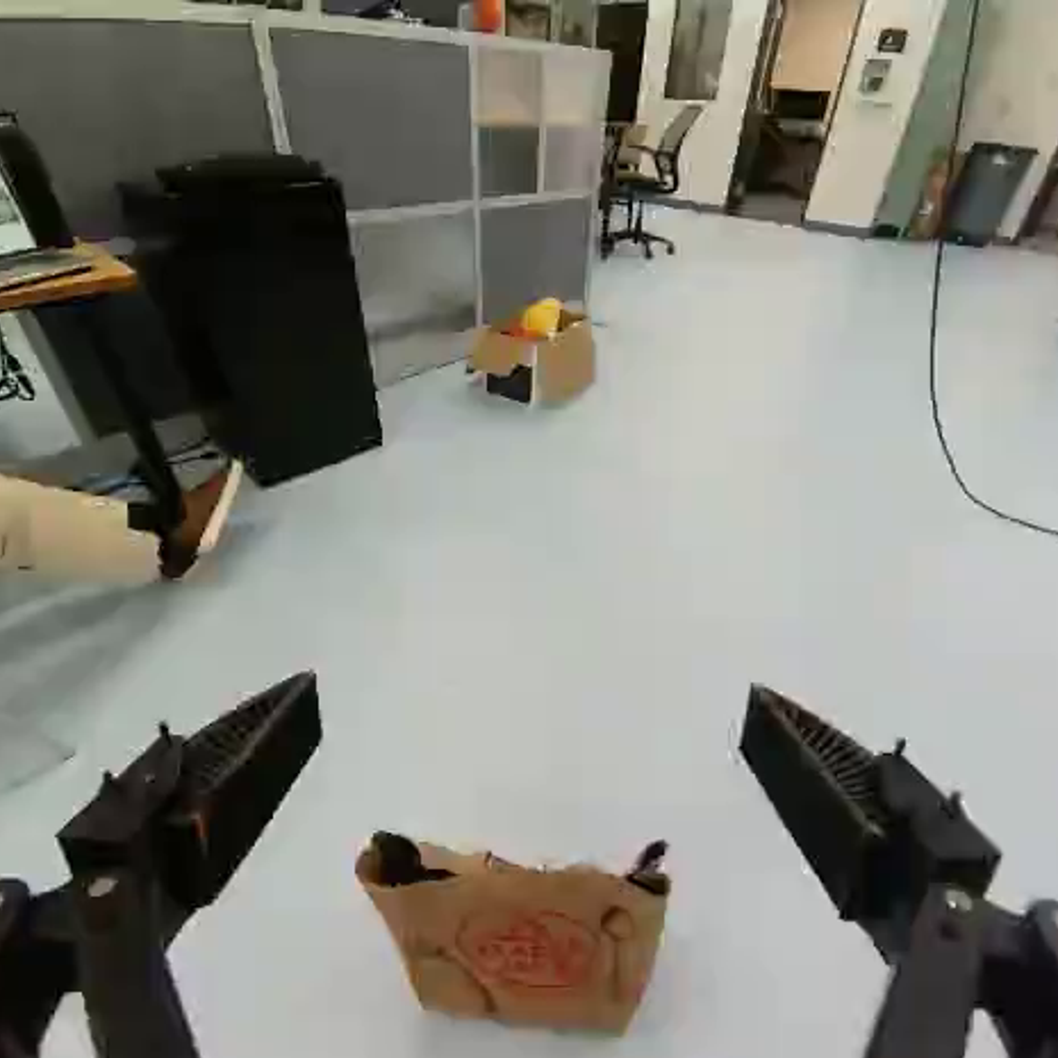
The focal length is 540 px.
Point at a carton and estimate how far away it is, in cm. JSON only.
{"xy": [560, 367], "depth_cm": 219.6}
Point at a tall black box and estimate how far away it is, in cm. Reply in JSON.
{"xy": [249, 331], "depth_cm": 135.8}
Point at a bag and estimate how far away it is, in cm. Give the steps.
Pixel: (522, 968)
Edges: (388, 930), (660, 939)
Apparent size = √((660 - 388)² + (939 - 930)²) = 272 px
Physical size ≈ 31.8 cm
Distance = focal length × physical size / apparent size = 540 × 31.8 / 272 = 63.1 cm
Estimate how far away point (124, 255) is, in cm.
127.6
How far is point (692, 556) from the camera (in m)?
1.570
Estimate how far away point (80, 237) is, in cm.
117.6
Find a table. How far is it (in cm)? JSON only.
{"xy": [89, 278], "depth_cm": 86.1}
